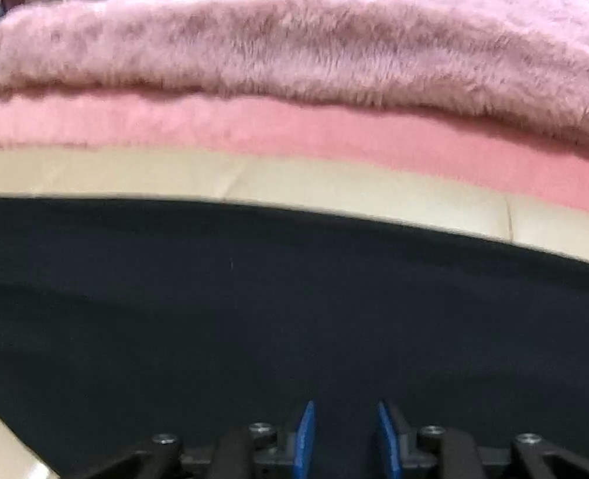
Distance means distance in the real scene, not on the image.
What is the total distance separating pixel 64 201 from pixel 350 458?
0.26 metres

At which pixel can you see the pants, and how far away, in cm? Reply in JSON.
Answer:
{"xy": [351, 321], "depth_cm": 18.8}

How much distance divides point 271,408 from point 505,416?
0.305 feet

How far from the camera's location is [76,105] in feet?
1.52

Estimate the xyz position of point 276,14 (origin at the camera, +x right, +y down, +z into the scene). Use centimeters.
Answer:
(-2.2, -21.3, 37.6)

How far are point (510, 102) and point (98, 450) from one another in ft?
1.20

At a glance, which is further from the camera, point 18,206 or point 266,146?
point 266,146

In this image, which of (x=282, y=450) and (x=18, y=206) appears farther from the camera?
(x=18, y=206)

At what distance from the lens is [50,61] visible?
0.46 meters

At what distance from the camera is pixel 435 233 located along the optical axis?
0.727ft

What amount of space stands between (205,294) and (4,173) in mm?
376

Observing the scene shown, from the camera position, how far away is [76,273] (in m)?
0.23

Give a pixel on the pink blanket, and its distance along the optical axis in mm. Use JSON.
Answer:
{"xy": [293, 140], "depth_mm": 364}

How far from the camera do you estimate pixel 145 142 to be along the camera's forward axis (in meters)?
0.41

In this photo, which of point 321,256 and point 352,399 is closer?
point 352,399

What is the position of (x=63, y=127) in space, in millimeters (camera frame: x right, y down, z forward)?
(-271, -139, 453)

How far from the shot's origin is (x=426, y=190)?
0.987 ft

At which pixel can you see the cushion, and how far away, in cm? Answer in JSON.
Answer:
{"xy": [234, 178], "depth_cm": 33.0}

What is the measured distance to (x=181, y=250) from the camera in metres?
0.23

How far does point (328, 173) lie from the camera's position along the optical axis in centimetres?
32.4
